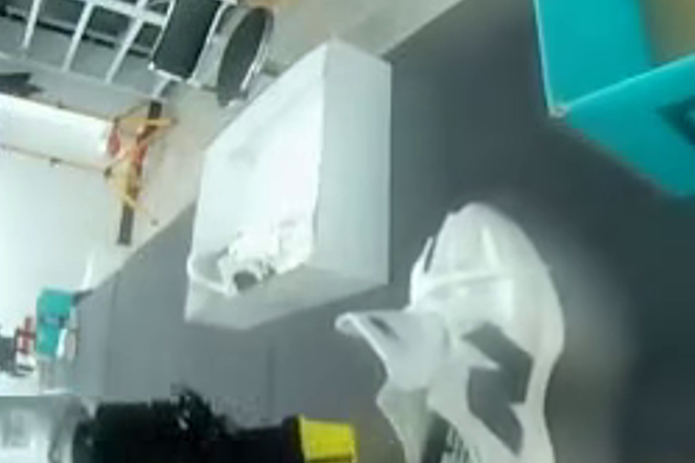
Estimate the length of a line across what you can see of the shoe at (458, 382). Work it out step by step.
Physical size ≈ 14.4 cm
Edge pixels: (380, 404), (560, 354)
Size in pixels = √((560 - 380)² + (404 - 354)²) = 187 px
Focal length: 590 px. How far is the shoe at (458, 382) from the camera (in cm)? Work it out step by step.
Depth = focal length × physical size / size in pixels = 590 × 14.4 / 187 = 45.4 cm
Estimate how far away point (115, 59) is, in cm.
428.1
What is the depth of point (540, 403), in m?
0.446
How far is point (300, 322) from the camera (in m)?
0.778
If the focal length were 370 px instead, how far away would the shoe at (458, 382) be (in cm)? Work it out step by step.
Depth = focal length × physical size / size in pixels = 370 × 14.4 / 187 = 28.5 cm
